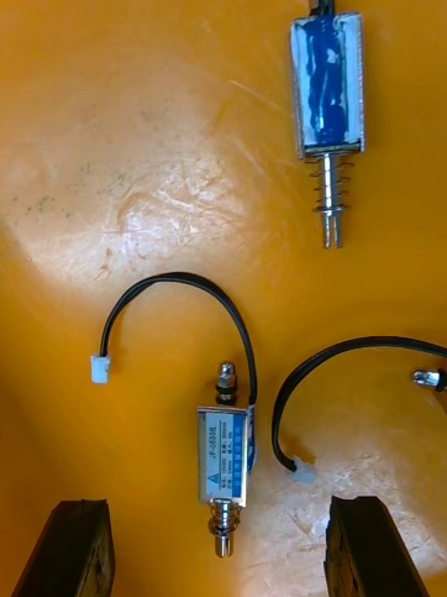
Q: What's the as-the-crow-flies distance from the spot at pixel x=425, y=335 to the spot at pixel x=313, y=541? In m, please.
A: Roughly 0.074m.
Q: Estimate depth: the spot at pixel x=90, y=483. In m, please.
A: I'd estimate 0.155m.
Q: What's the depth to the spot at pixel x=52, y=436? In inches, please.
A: Estimated at 6.0in.
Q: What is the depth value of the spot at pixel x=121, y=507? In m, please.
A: Approximately 0.157m.
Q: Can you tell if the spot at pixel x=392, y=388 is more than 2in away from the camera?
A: yep
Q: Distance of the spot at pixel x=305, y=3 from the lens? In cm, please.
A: 11.4cm from the camera.
